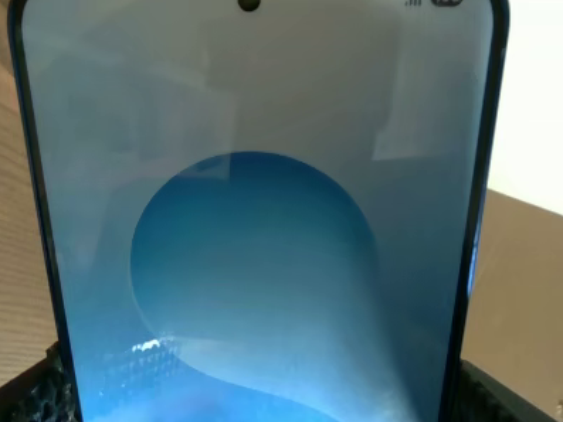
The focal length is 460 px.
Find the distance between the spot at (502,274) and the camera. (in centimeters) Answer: 80.9cm
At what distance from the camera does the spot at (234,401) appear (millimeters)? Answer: 87mm
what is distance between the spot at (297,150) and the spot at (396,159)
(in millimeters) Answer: 16mm
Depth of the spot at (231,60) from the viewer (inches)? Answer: 2.7in
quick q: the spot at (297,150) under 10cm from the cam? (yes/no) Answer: yes
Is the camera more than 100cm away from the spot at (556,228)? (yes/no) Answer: no
